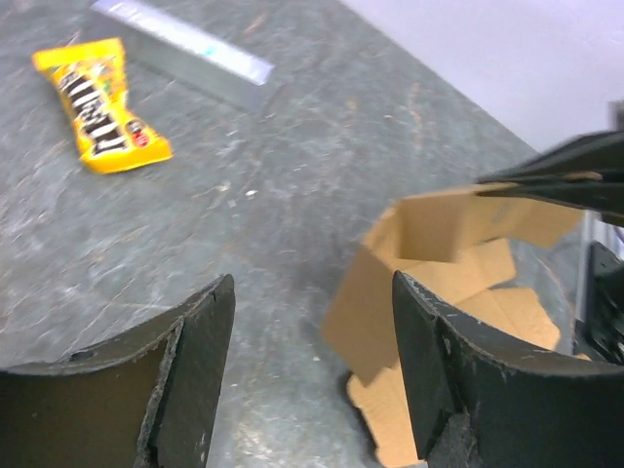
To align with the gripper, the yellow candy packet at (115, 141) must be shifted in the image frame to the right.
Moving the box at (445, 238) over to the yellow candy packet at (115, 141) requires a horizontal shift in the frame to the left.
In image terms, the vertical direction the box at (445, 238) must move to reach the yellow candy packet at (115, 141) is up.
